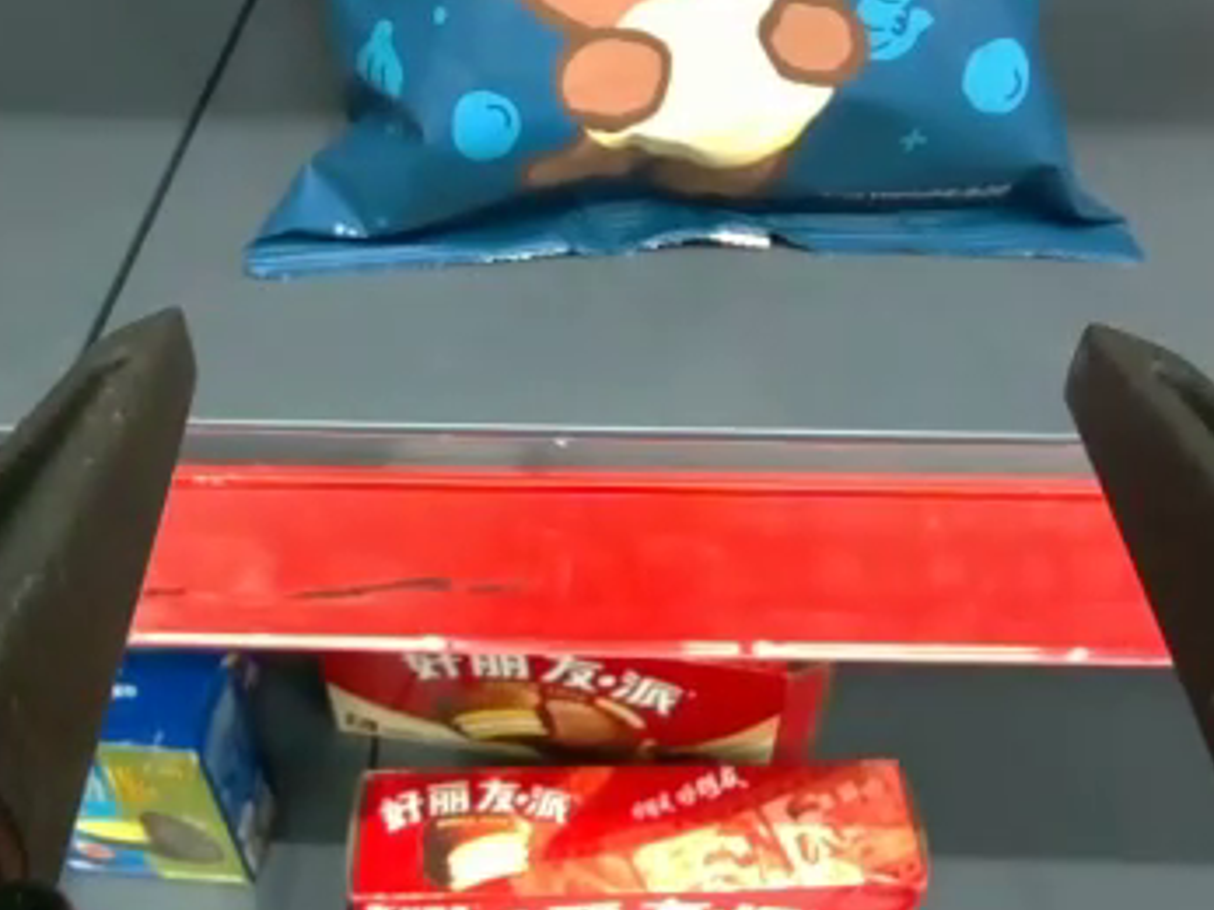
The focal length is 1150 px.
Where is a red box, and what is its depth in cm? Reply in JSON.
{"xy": [620, 876], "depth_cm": 47.7}
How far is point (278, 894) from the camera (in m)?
0.55
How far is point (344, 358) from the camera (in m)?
0.25
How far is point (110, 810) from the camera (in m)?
0.52
